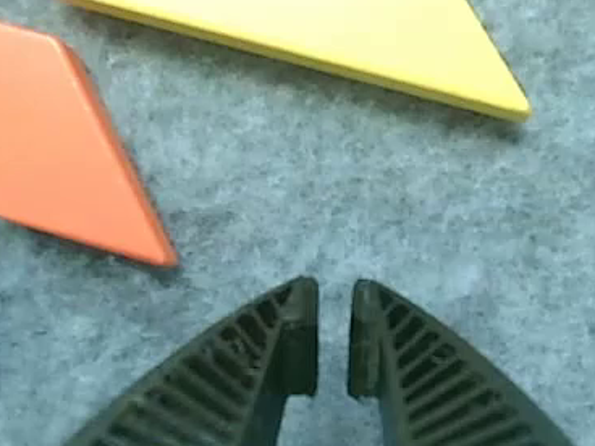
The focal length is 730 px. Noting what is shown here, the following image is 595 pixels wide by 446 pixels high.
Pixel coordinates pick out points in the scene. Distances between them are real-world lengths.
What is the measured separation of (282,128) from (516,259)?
51 mm

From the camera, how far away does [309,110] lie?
5.55 inches

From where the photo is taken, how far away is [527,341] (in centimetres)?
13.3

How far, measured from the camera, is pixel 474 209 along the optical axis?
13.6cm

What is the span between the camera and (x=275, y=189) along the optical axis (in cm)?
14.0

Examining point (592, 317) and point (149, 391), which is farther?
point (592, 317)

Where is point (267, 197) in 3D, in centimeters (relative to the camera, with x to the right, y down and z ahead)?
(-0.6, -0.5, 14.0)

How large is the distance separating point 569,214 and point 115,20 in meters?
0.097

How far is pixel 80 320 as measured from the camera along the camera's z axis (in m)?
0.144

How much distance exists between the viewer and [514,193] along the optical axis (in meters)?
0.135

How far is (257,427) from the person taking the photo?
0.099m

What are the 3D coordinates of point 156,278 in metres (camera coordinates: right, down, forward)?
(-0.027, 0.010, 0.142)

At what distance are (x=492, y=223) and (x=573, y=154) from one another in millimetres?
20

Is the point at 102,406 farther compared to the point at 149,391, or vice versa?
the point at 102,406

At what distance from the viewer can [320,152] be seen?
5.51 inches

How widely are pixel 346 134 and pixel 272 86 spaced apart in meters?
0.018

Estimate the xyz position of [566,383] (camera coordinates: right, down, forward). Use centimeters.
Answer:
(4.9, 2.9, 13.2)

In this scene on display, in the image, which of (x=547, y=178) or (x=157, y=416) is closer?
(x=157, y=416)

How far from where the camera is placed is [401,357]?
4.22 inches

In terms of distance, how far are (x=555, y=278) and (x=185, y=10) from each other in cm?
8.5
